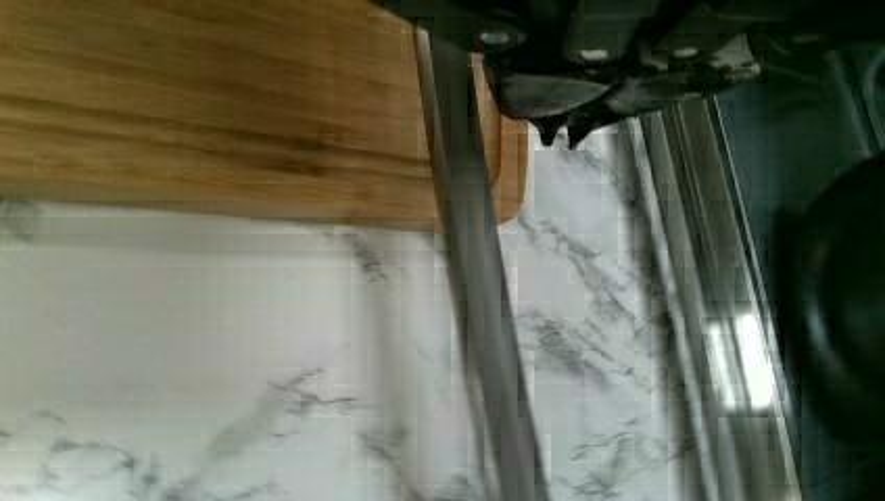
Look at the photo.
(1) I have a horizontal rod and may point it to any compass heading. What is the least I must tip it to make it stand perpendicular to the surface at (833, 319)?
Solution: approximately 2 deg
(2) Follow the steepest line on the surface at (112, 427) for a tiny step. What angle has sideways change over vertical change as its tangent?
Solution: approximately 90 deg
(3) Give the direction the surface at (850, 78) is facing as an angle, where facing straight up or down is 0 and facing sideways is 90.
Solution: approximately 28 deg
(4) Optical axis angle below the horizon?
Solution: approximately 55 deg
